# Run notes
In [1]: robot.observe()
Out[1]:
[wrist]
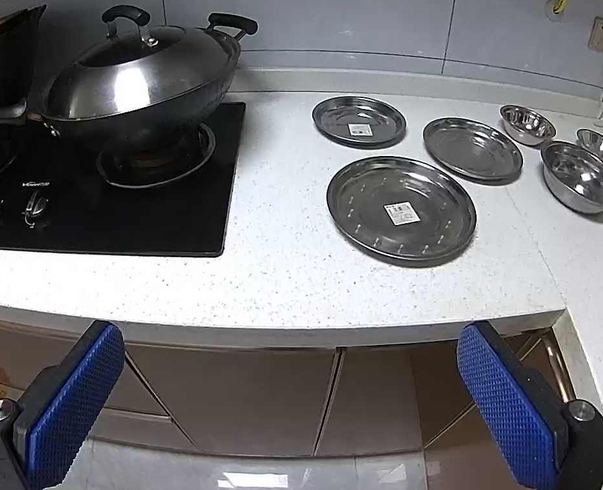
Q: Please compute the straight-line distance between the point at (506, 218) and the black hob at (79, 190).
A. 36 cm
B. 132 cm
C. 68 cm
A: C. 68 cm
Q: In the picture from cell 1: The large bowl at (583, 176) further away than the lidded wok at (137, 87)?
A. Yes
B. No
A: A. Yes
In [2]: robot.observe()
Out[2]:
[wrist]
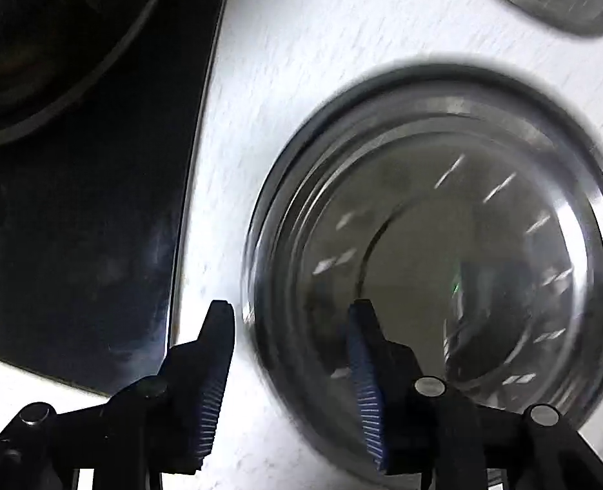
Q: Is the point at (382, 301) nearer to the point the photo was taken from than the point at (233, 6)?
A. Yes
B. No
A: A. Yes
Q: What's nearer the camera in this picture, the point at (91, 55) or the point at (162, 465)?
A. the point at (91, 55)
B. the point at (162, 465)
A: B. the point at (162, 465)
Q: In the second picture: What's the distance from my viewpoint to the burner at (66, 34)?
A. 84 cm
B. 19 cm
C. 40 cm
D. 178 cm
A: B. 19 cm
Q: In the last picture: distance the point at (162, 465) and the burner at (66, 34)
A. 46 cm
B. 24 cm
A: B. 24 cm
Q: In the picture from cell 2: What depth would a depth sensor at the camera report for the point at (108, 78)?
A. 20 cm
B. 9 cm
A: A. 20 cm
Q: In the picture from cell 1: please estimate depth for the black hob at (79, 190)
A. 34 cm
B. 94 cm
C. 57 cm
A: C. 57 cm
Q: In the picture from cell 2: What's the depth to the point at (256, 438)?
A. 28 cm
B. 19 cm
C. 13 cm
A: B. 19 cm
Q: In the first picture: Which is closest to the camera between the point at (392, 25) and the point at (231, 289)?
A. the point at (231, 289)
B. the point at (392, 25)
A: A. the point at (231, 289)
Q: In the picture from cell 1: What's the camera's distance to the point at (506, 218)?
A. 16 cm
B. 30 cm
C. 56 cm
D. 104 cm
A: C. 56 cm
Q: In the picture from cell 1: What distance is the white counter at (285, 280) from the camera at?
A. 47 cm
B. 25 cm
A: A. 47 cm
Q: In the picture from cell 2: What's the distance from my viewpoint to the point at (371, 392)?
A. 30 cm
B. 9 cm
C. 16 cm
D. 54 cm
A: B. 9 cm
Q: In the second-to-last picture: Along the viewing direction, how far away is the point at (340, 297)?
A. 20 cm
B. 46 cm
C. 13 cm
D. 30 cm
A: B. 46 cm
